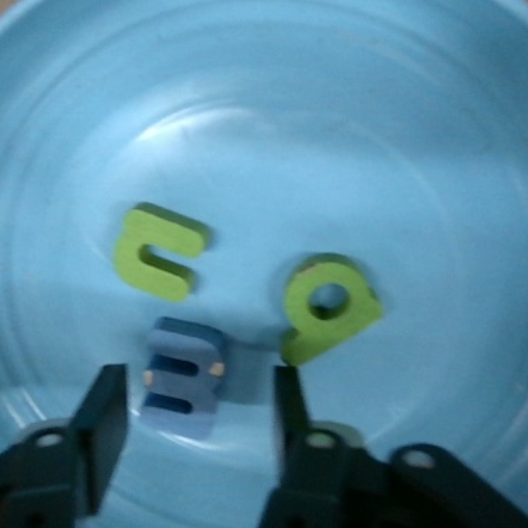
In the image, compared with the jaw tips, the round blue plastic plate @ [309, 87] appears higher.
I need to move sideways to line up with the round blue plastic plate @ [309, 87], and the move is 3 centimetres right.
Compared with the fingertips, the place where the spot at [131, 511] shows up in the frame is lower.
